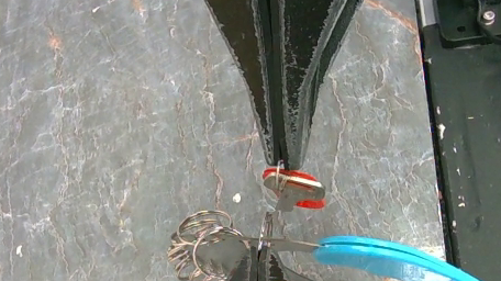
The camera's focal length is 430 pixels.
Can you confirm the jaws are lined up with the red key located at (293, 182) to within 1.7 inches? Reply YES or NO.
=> YES.
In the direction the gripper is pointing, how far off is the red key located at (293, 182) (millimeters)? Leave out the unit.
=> 23
